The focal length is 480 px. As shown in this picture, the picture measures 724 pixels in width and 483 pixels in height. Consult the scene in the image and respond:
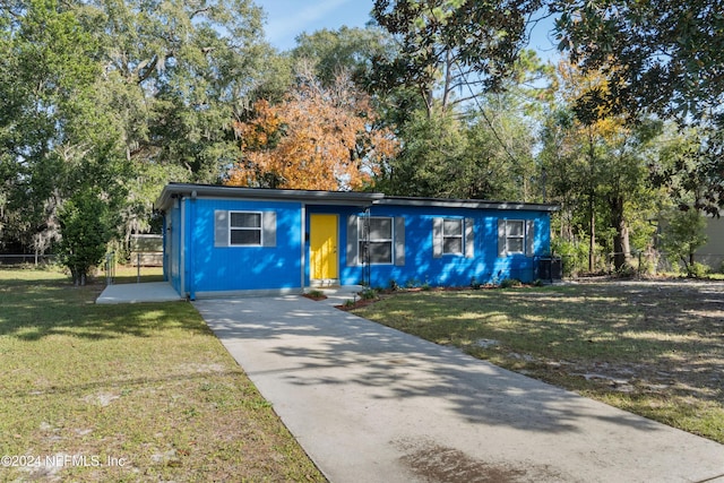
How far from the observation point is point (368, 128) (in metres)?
24.0

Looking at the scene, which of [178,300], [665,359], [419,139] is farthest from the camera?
[419,139]

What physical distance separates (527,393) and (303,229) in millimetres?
8351

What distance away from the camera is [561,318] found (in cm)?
821

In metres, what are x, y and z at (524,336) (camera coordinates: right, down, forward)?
(2.30, 1.35, 6.78)

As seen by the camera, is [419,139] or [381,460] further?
[419,139]

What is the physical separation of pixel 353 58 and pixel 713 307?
2375cm

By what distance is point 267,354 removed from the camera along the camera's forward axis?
5.84m

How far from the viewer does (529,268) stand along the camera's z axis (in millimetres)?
15742

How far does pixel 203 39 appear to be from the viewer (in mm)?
26219

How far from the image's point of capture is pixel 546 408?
13.1 ft

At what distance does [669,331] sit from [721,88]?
165 inches

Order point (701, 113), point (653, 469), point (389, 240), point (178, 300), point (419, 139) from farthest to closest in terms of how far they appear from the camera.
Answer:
point (419, 139) → point (389, 240) → point (178, 300) → point (701, 113) → point (653, 469)

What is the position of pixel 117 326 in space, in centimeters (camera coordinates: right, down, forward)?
(-382, 133, 747)

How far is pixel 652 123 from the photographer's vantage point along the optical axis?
52.9 feet

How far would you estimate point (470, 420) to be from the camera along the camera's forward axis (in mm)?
3748

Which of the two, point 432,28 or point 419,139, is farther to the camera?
point 419,139

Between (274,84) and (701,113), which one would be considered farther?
(274,84)

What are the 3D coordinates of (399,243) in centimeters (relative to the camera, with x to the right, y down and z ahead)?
(109, 6, 1372)

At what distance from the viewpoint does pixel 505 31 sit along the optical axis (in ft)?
24.9

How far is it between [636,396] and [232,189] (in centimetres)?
891

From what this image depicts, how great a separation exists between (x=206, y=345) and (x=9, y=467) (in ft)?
10.9

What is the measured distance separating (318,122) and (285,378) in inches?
735
